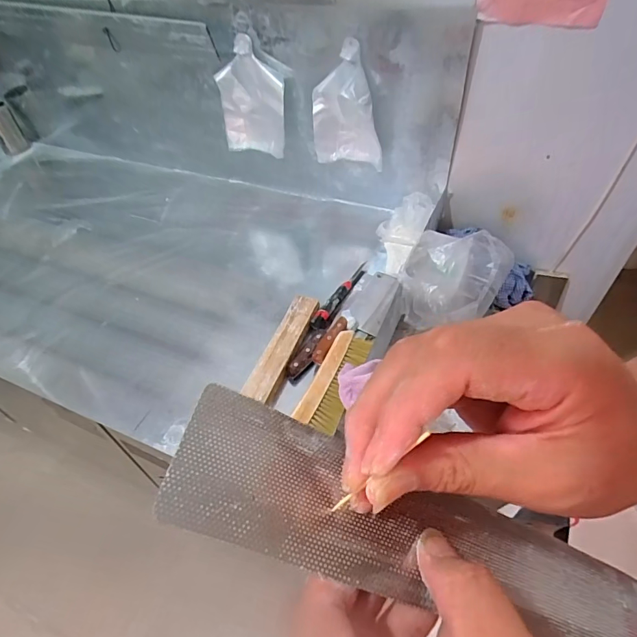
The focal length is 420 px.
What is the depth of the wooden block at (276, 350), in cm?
82.0
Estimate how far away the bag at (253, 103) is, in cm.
103.1
